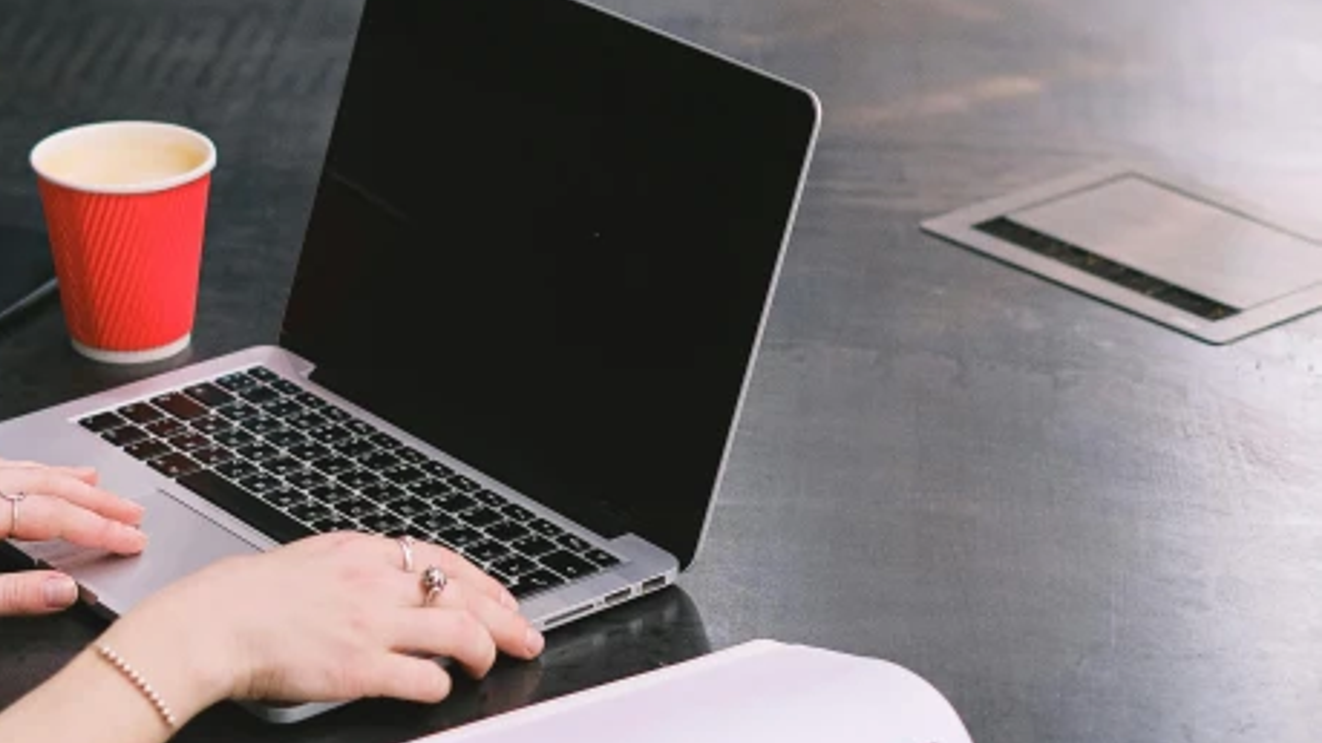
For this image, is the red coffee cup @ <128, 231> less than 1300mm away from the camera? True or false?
False.
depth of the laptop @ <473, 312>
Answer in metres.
1.711
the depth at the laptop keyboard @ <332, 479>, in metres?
1.695
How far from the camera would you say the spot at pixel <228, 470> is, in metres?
1.704
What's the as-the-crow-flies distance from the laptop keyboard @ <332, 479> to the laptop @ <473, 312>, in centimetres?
9.0
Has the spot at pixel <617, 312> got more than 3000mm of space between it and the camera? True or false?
False.
